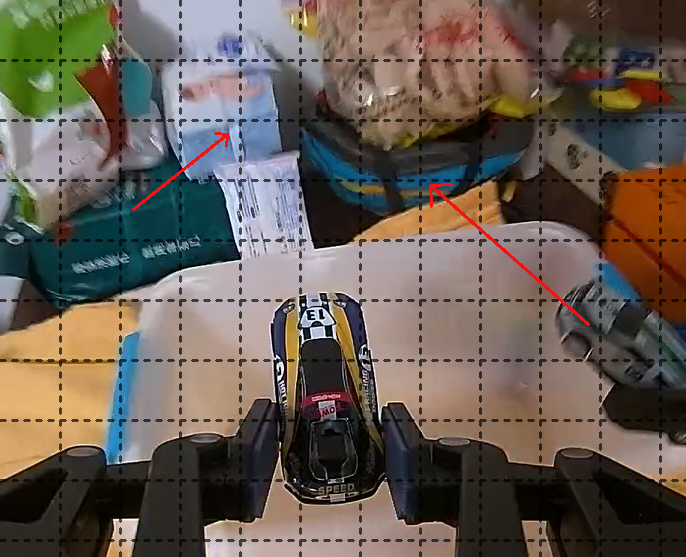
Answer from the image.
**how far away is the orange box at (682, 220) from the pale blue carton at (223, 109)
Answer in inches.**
about 17.0 inches

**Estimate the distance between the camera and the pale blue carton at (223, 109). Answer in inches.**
about 19.4 inches

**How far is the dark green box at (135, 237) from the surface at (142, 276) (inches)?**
about 1.7 inches

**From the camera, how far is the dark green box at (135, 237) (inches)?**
about 20.1 inches

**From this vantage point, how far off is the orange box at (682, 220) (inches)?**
about 17.1 inches

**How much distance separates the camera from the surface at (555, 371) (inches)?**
about 14.1 inches

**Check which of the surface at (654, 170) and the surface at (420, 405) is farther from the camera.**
the surface at (654, 170)

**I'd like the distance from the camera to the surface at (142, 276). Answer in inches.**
about 20.9 inches

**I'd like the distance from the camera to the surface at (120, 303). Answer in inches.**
about 18.3 inches

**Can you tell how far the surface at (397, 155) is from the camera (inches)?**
about 20.8 inches

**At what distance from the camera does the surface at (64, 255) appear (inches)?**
about 19.7 inches

